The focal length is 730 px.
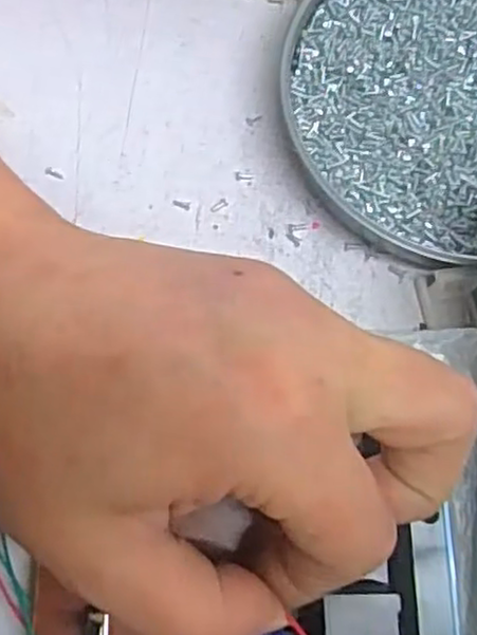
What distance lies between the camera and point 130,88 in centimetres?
28.7

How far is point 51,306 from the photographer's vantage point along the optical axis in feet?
0.511

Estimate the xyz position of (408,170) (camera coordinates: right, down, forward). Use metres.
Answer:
(0.064, -0.056, 0.274)

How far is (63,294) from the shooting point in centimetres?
15.9

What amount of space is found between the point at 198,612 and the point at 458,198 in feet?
0.562

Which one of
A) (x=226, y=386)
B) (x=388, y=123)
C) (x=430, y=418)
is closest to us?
(x=226, y=386)

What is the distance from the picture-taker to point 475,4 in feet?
0.942

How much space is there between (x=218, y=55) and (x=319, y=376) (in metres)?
0.183

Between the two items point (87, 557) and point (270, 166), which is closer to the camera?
point (87, 557)

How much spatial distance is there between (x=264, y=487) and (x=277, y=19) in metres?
0.213

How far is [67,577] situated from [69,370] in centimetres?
4.5

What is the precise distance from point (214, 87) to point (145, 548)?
7.47 inches

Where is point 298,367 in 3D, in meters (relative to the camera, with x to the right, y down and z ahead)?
(0.012, 0.010, 0.154)

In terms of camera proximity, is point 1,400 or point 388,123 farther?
point 388,123

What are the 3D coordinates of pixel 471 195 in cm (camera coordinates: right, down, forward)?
(8.5, -4.5, 26.8)

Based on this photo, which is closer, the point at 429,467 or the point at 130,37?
the point at 429,467

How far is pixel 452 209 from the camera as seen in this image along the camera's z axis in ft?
0.878

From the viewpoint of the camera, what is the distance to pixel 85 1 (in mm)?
296

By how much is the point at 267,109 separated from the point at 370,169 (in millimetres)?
48

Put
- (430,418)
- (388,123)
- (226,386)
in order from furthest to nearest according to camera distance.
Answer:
1. (388,123)
2. (430,418)
3. (226,386)

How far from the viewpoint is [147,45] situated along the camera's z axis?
0.291 m

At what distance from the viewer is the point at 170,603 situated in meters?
0.167

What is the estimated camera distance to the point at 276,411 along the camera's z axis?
0.486 feet
